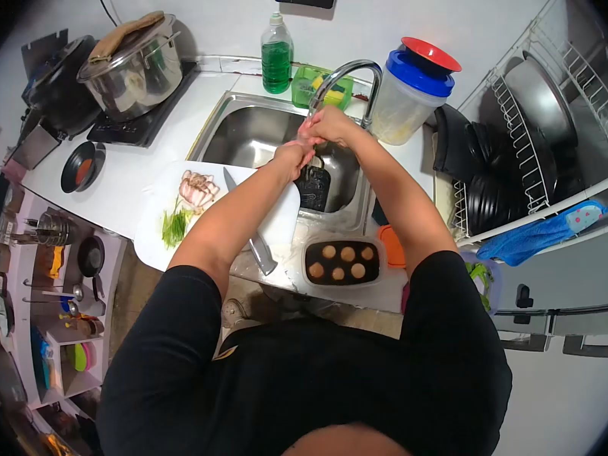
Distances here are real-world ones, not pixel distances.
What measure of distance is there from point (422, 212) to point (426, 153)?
387 mm

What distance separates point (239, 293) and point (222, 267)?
1.096 meters

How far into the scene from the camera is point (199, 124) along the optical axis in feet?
1.802

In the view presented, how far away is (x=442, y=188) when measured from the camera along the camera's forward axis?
1.841 ft

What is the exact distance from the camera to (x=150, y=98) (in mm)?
473

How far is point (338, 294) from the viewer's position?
0.453 meters

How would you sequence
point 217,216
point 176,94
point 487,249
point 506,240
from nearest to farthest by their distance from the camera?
point 217,216
point 506,240
point 487,249
point 176,94

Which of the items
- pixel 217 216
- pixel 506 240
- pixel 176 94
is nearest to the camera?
pixel 217 216

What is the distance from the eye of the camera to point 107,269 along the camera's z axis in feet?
3.556

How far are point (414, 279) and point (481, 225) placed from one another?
29.1cm

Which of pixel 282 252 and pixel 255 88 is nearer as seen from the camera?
pixel 282 252

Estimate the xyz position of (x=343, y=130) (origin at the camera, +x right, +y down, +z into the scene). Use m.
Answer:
(0.065, -0.164, 0.365)

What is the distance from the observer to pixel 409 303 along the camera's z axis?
0.280 meters

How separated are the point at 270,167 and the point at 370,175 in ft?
0.554

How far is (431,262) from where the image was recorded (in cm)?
28.1

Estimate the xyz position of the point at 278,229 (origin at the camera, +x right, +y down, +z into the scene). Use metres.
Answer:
(-0.054, 0.004, 0.498)

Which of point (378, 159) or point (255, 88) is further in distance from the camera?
point (255, 88)

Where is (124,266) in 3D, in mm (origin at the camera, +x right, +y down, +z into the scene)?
(-1245, 258, 1239)

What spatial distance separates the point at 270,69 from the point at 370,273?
0.575m

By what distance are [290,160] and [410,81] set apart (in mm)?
319

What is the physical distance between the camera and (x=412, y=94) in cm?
41.2

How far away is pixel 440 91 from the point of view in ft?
1.288
